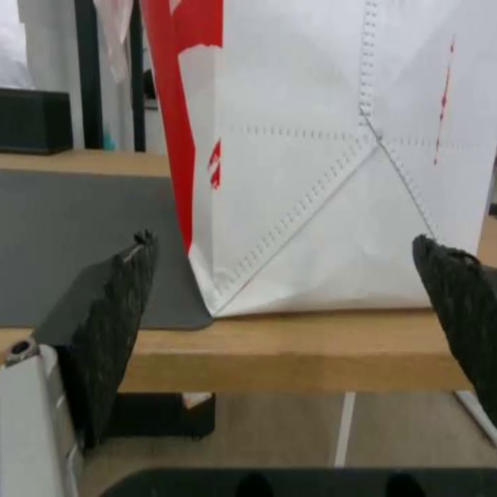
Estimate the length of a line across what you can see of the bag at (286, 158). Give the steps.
Real size ≈ 22.4 cm
Edge pixels: (172, 158), (495, 158)
Size in the image = 495 − 172 = 323 px
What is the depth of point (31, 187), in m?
0.480
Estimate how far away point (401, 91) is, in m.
0.209
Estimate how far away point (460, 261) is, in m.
0.108
